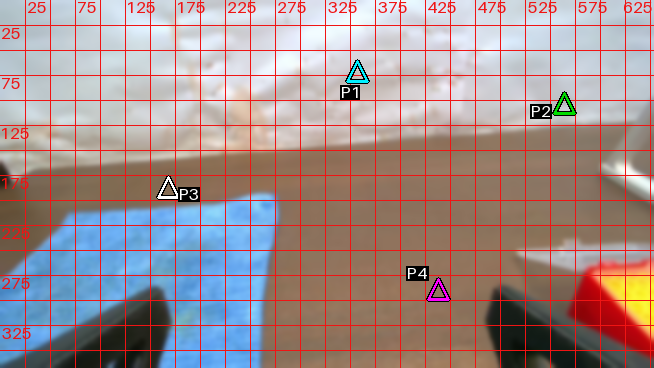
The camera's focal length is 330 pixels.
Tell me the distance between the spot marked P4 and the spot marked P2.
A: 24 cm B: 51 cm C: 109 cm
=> B
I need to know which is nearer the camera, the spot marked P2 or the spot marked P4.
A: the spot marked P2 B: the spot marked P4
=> B
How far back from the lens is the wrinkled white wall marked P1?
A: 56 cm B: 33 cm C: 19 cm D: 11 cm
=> A
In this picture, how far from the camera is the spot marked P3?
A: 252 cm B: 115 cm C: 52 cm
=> C
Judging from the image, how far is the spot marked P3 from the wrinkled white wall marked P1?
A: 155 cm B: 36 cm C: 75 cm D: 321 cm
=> B
